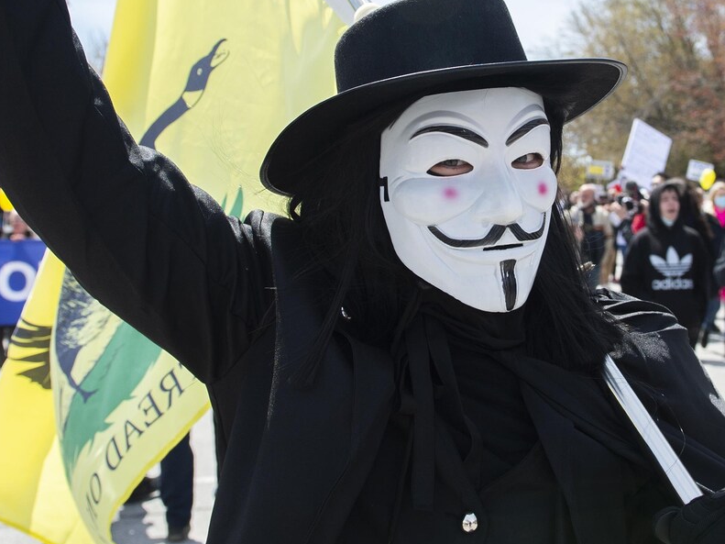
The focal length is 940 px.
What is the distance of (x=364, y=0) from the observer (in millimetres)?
2636

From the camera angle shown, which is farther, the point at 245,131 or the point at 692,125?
the point at 692,125

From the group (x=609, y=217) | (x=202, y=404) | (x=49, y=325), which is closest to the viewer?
(x=202, y=404)

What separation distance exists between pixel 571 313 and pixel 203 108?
1.52 m

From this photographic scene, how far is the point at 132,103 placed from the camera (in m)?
3.01

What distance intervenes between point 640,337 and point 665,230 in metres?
4.82

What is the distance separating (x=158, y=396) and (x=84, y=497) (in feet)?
1.12

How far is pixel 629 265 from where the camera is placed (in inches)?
251

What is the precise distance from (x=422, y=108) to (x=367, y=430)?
61 cm

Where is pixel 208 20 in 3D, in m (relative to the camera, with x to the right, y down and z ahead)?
(-0.48, -0.78, 2.91)

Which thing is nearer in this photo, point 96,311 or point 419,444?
point 419,444

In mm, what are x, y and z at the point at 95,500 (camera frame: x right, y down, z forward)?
(-741, 634, 2632)

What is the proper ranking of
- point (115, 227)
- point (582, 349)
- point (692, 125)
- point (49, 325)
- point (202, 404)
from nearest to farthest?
point (115, 227), point (582, 349), point (202, 404), point (49, 325), point (692, 125)

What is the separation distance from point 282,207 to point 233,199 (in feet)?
2.77

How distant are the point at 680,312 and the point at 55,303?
4.45 meters

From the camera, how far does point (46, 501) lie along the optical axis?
3.03 meters

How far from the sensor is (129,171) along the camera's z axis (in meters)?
1.49

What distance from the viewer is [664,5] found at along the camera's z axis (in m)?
32.2

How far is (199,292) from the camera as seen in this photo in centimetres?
157

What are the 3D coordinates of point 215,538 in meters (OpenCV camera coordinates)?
(-0.24, 0.43, 1.54)

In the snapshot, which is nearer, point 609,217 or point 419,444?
point 419,444

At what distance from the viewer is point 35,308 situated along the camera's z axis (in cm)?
319

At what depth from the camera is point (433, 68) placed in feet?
5.53
